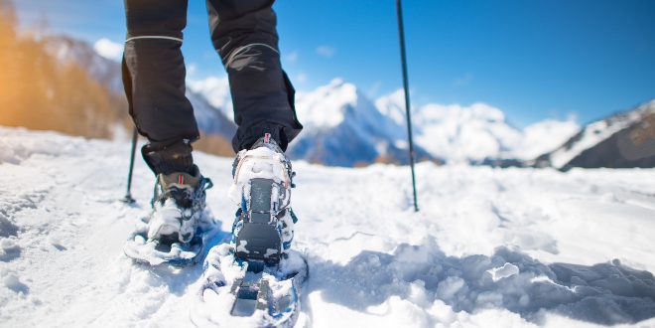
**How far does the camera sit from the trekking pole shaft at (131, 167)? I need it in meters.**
1.424 meters

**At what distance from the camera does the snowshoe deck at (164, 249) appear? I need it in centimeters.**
89.8 centimeters

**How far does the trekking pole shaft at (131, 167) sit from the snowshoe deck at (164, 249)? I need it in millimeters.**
649 millimeters

